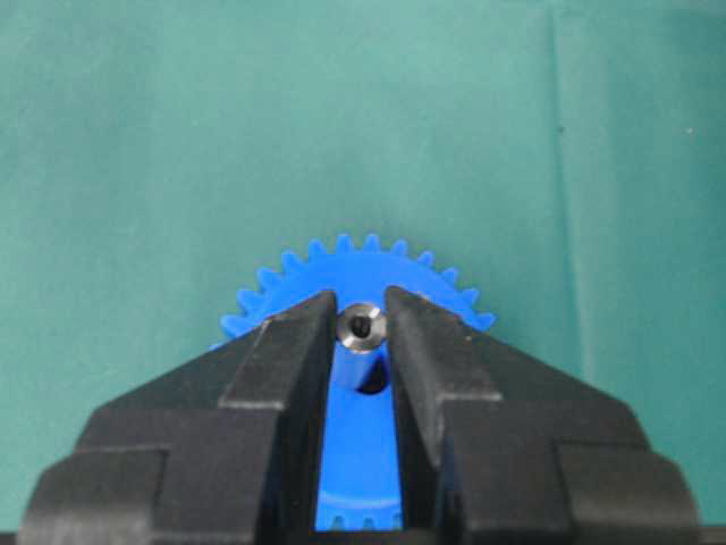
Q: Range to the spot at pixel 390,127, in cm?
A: 26.4 cm.
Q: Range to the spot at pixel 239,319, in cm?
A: 22.5 cm.
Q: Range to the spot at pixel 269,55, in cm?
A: 26.9 cm.
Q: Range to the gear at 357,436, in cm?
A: 20.5 cm.
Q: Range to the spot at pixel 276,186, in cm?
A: 25.3 cm.
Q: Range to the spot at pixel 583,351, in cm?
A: 24.9 cm.
